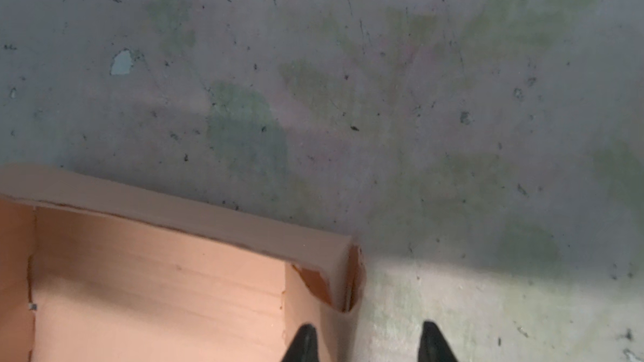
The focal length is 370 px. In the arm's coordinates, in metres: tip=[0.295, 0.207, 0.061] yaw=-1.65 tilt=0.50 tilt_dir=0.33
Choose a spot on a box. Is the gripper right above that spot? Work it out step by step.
Box: pixel (147, 302)
Where the gripper would land: (386, 271)
Gap right in the image ≈ -0.103 m
Gap up in the image ≈ -0.016 m
Image right, in the arm's axes = (cos(yaw), sin(yaw)) = (cos(-1.65), sin(-1.65)) = (-0.079, -0.997)
Image up, in the arm's axes = (-sin(yaw), cos(yaw)) = (0.997, -0.079)
Move = gap right · image right + gap up · image up = -0.103 · (-0.079, -0.997) + (-0.016) · (0.997, -0.079) = (-0.008, 0.104) m
New position = tip + move = (0.295, 0.207) + (-0.008, 0.104) = (0.287, 0.311) m
Distance to move = √((-0.008)² + 0.104²) = 0.104 m
Lined up (within 0.02 m)? 0.104 ≥ 0.02, so no
